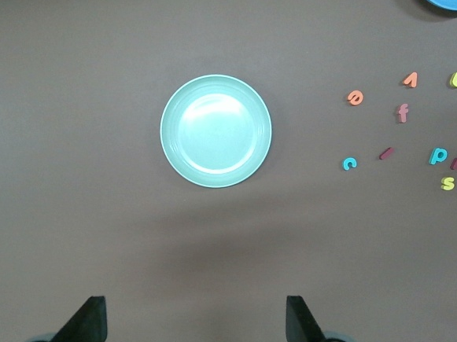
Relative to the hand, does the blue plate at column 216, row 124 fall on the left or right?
right
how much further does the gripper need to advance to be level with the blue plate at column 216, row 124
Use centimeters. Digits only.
40.8
